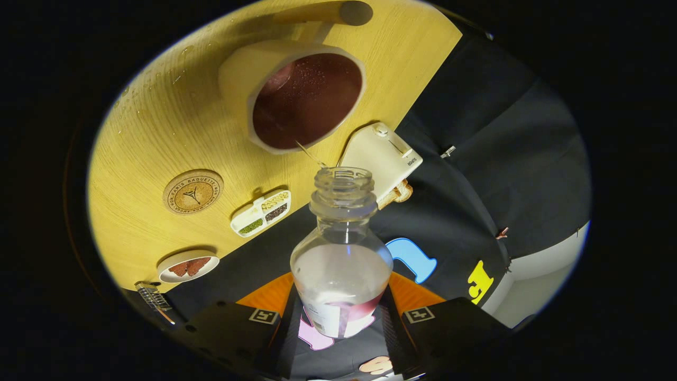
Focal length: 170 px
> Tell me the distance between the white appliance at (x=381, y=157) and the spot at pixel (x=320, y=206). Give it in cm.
29.0 cm
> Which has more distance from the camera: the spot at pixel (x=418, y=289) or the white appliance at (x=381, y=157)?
The white appliance at (x=381, y=157) is further away.
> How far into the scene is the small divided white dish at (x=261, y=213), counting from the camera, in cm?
Close to 31.5 cm.
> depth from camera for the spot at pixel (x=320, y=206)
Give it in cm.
It's 8.6 cm away.
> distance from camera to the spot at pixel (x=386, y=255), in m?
0.098 m or so.
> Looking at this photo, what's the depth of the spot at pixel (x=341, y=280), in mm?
Around 83 mm.
